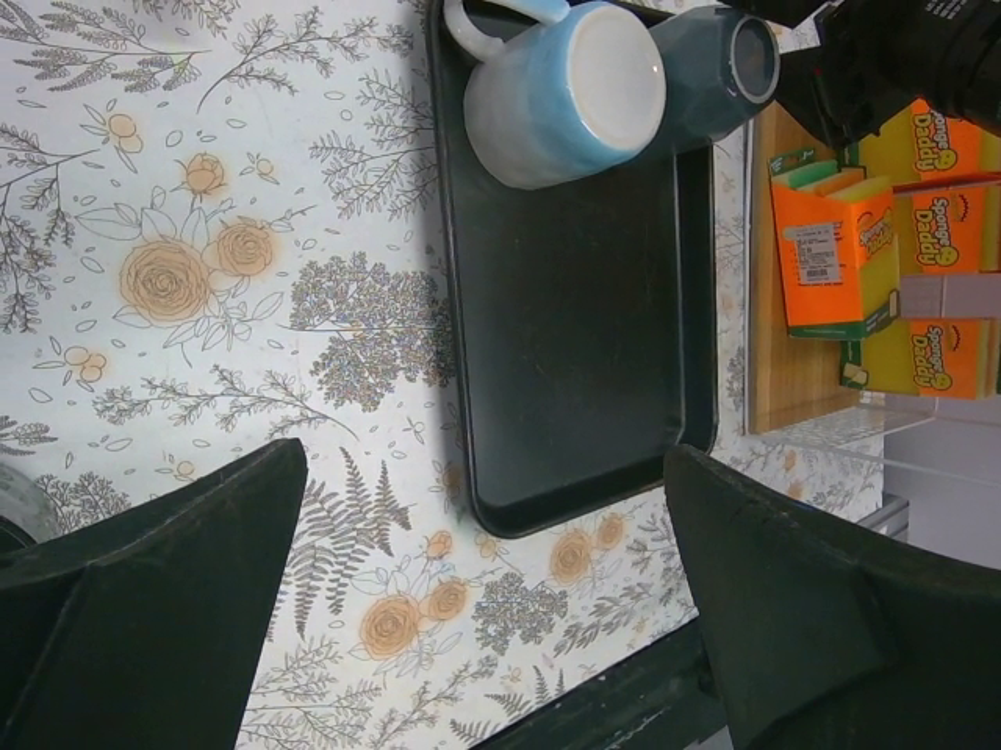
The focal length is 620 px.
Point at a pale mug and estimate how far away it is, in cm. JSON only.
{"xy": [565, 100], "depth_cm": 30.8}
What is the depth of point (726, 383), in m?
0.541
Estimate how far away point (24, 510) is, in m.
0.271
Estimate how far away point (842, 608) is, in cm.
7.4
